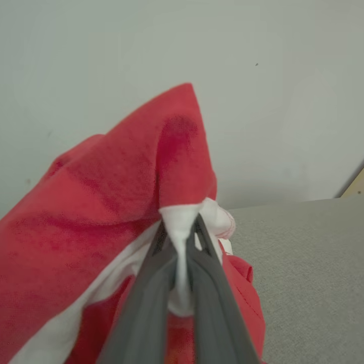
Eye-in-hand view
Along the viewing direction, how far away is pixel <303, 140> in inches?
25.3 inches
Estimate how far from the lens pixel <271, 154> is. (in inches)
25.1 inches
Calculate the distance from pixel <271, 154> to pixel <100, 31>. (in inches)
18.4 inches
